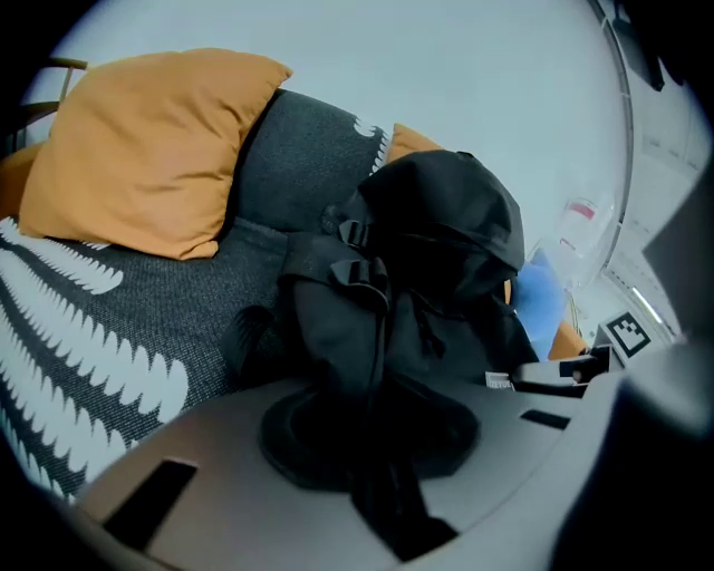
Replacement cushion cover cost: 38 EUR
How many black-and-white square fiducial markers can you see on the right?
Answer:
There is one fiducial marker.
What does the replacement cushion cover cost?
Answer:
The replacement cushion cover costs 38 EUR.
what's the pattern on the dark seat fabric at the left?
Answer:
White leafy, fern-like shapes
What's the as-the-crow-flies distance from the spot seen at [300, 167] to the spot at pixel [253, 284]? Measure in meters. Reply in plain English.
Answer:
The distance separating the spot seen at [300, 167] and the spot at pixel [253, 284] is roughly 0.233m.
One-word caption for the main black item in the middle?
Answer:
Backpack
